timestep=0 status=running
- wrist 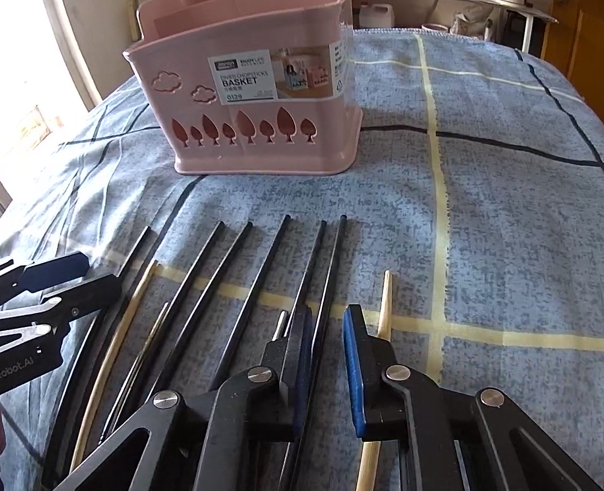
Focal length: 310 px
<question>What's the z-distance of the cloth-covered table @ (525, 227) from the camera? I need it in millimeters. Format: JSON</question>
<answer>{"result_mm": 141}</answer>
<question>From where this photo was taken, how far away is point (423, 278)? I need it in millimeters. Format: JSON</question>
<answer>{"result_mm": 138}</answer>
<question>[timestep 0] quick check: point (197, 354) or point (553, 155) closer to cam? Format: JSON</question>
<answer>{"result": "point (197, 354)"}</answer>
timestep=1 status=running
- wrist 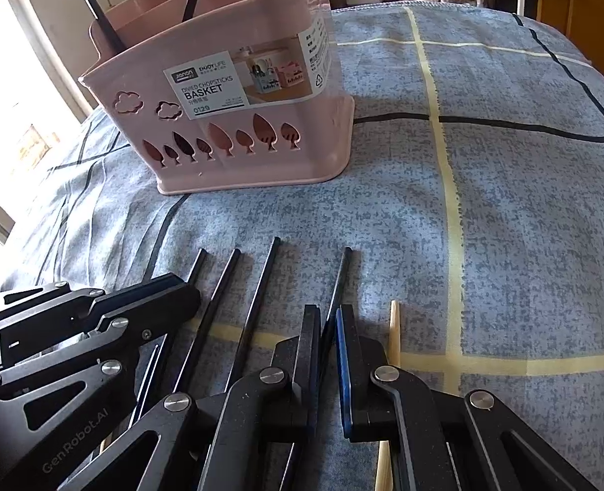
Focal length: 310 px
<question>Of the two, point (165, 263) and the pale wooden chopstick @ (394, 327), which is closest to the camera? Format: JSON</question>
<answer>{"result": "pale wooden chopstick @ (394, 327)"}</answer>
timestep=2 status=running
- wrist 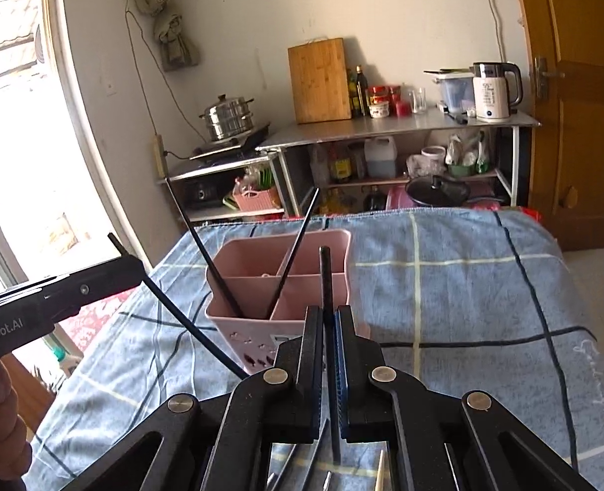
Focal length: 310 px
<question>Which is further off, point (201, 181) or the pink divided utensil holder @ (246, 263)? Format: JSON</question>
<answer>{"result": "point (201, 181)"}</answer>
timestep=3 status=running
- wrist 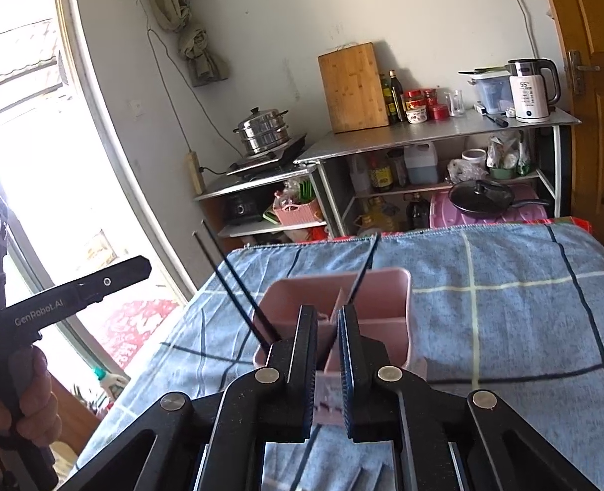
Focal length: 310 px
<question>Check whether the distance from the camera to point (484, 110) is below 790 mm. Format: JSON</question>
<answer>{"result": false}</answer>
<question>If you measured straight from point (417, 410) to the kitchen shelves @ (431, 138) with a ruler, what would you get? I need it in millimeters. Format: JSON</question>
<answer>{"result_mm": 1133}</answer>
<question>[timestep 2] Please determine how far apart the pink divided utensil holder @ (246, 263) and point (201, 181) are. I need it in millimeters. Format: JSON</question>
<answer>{"result_mm": 1401}</answer>
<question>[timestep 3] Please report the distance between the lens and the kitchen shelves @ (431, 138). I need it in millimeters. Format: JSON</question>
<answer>{"result_mm": 1008}</answer>
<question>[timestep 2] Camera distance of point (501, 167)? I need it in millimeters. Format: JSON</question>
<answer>{"result_mm": 1242}</answer>
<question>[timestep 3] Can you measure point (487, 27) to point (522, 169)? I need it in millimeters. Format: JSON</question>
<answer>{"result_mm": 723}</answer>
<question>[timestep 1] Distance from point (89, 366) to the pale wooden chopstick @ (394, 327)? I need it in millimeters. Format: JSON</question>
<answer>{"result_mm": 119}</answer>
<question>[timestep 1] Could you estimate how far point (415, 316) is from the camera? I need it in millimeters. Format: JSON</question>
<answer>{"result_mm": 116}</answer>
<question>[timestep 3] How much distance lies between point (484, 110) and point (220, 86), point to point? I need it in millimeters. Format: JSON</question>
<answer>{"result_mm": 1523}</answer>
